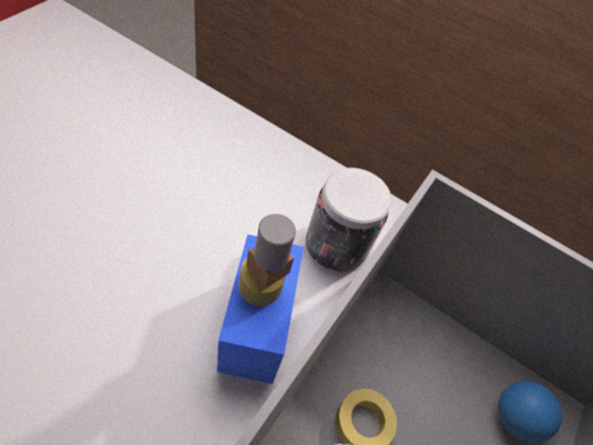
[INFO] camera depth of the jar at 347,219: 46 cm
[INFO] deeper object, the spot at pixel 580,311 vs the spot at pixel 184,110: The spot at pixel 184,110
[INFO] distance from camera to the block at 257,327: 39 cm
